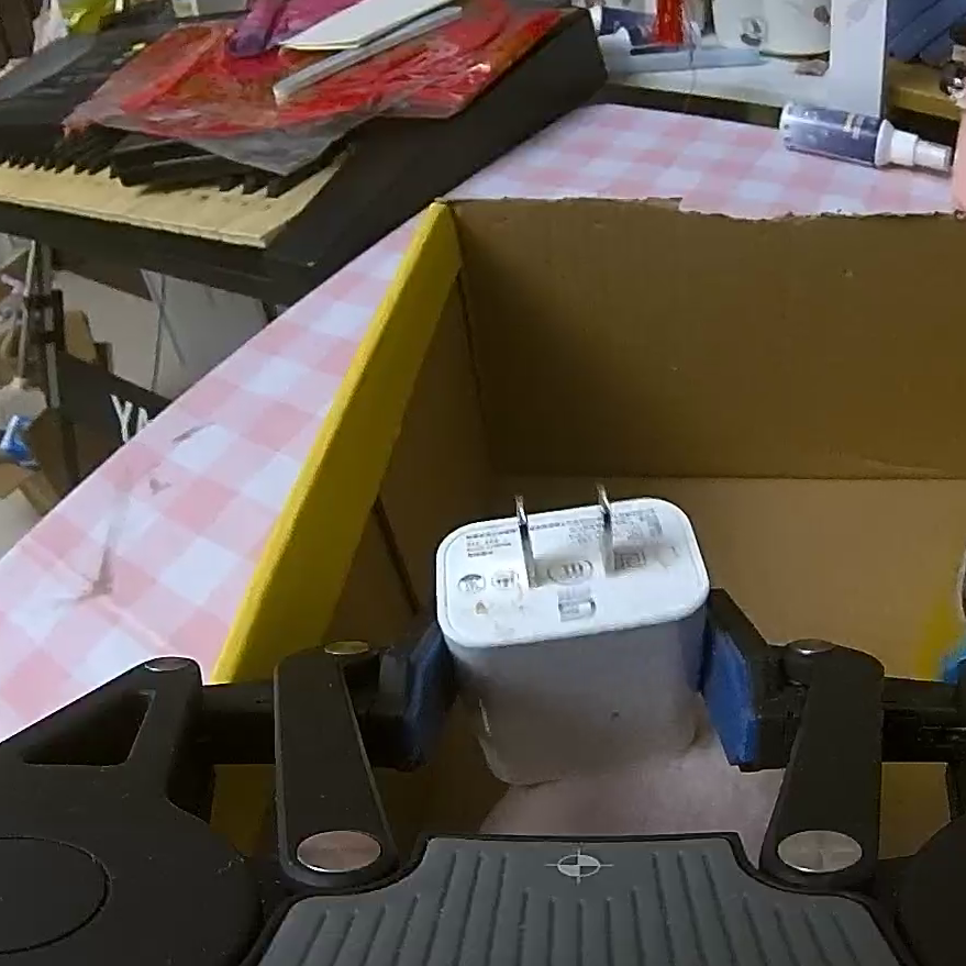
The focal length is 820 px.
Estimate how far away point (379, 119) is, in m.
0.504
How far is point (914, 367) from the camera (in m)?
0.265
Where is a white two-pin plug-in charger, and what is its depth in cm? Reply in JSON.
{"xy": [569, 614], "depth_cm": 12.0}
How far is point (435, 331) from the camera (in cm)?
23.5
